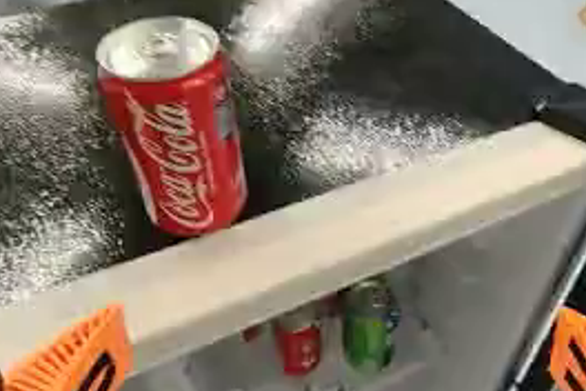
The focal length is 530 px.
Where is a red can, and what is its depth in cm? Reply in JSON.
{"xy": [169, 105], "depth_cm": 24.0}
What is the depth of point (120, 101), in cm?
24.2
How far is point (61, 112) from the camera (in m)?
0.384
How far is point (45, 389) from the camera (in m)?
0.135
